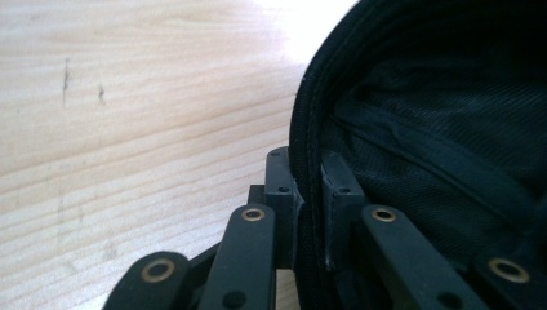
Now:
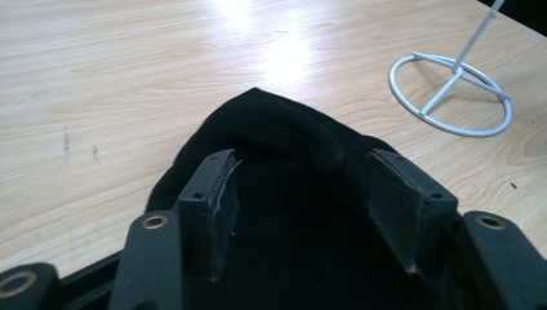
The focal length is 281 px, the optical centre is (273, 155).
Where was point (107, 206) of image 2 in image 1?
[112, 166]
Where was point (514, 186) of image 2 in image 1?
out of view
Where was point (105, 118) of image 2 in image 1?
[117, 52]
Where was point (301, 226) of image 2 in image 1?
hidden
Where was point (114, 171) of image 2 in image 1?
[123, 120]
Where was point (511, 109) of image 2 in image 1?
out of view
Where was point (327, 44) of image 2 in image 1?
out of view
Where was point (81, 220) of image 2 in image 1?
[76, 182]
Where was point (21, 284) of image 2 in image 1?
on the gripper
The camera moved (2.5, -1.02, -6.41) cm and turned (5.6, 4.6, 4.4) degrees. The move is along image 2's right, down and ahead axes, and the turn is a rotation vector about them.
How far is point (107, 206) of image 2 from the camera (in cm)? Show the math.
Same point in image 1: (112, 166)
Lens distortion: small
With the camera's turn undone = (112, 166) rotated by (-5.6, -4.6, -4.4) degrees = (81, 209)
Disparity in x = 81 - 107 = -26 px
Pixels from centre = 81 - 273 = -192 px
Depth = (focal length · move right - pixels from centre · move ahead) / disparity = (281 · 2.5 - (-192) · (-6.41)) / (-26) = (702.5 - 1230.72) / (-26) = -528.22 / (-26) = 20.3 cm
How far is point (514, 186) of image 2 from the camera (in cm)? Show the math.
Same point in image 1: out of view, so can't triangulate
Estimated depth ≈ 25.0 cm
